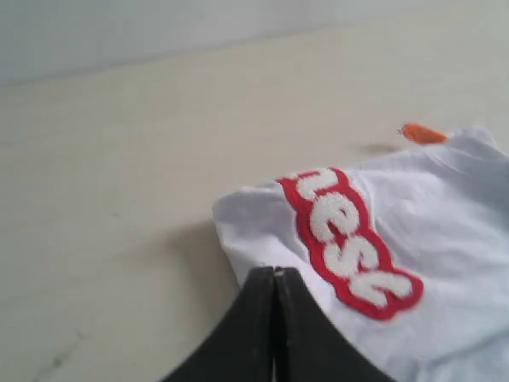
How much more forward travel do the fingers need to be level with the logo?
210 mm

How far should the hand move laterally to line up with the logo?
Right 64 mm

